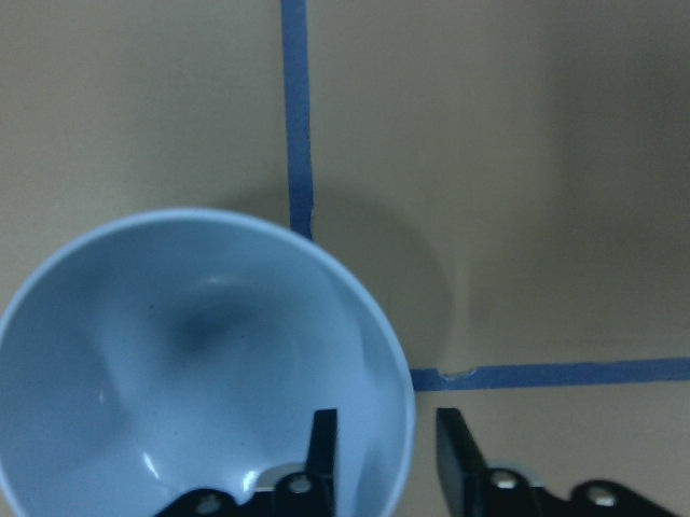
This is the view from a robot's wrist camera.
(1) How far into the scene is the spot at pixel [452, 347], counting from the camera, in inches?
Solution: It's 8.3 inches away.
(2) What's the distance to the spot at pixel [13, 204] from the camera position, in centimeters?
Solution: Maybe 20.6 centimeters.
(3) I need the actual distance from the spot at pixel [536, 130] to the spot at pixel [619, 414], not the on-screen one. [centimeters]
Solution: About 12.5 centimeters, straight-line.
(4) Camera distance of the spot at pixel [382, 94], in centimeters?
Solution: About 20.1 centimeters.
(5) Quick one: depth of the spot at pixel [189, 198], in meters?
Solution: Its depth is about 0.205 meters.
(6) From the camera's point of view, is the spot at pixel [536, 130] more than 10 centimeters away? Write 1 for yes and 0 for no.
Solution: 1
